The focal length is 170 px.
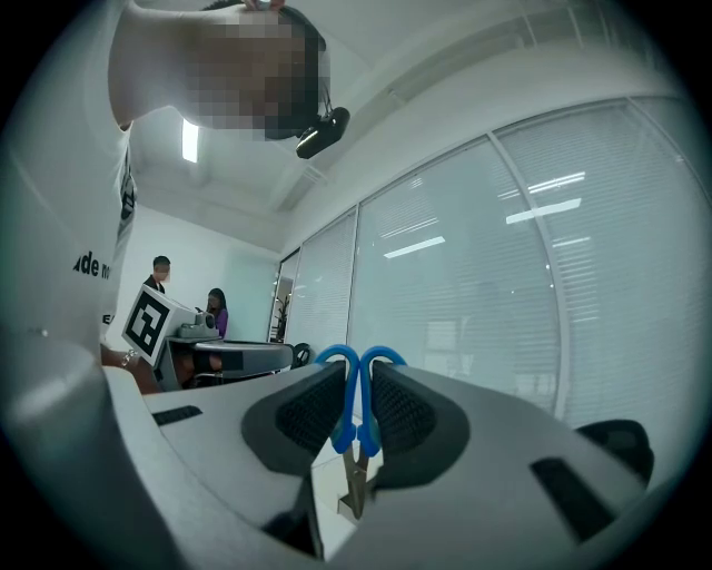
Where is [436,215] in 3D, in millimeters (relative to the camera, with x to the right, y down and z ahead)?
(410, -343, 789)

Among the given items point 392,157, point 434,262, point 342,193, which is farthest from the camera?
point 342,193

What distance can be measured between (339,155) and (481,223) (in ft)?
6.649

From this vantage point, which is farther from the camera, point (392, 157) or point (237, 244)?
point (237, 244)

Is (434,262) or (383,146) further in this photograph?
(383,146)

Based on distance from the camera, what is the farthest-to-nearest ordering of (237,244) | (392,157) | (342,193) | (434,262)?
1. (237,244)
2. (342,193)
3. (392,157)
4. (434,262)

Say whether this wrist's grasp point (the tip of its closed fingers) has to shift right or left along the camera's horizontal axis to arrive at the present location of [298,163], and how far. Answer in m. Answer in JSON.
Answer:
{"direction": "left", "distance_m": 0.720}

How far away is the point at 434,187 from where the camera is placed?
827 millimetres

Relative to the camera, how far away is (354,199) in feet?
4.472

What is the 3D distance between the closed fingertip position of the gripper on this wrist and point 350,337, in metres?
0.974

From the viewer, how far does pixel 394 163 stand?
3.615 feet

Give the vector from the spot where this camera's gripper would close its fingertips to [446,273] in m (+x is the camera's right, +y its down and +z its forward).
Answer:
(0.405, -0.093, 0.591)

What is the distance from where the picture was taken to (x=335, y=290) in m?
1.254

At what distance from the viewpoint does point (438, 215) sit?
0.778 metres

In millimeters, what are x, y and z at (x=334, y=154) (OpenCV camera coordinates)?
(-289, -1652, 1868)

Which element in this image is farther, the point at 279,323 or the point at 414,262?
the point at 279,323

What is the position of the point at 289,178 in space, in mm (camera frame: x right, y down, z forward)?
(-923, -1431, 2036)

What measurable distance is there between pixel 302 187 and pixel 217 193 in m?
1.409

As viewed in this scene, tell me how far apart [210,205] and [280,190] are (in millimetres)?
1153

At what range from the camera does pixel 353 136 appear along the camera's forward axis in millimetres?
1645

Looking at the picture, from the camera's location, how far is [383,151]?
1244 millimetres

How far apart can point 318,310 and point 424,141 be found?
1495mm

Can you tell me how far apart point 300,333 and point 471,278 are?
4.614 ft

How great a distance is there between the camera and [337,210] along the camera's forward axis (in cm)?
152.2

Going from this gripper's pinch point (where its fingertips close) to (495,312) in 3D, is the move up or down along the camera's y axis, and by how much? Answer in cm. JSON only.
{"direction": "down", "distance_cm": 5.8}

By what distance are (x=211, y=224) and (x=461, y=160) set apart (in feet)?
9.894

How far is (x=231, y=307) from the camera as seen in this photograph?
204.3 cm
